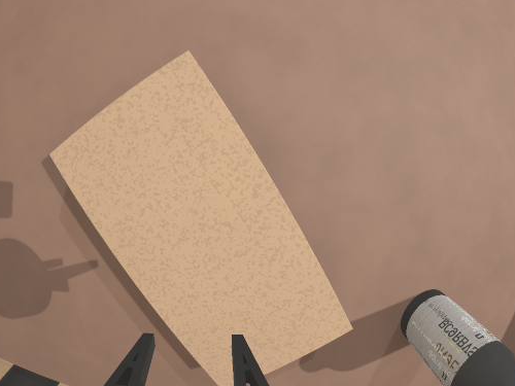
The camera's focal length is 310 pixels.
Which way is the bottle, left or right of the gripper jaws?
Right.
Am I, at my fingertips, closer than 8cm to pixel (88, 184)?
No.
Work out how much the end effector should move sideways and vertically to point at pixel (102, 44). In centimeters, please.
9.3cm left, 17.1cm up.
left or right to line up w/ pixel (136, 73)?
Left.
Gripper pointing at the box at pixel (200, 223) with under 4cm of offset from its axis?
Yes.
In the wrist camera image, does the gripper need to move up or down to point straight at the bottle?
Down.
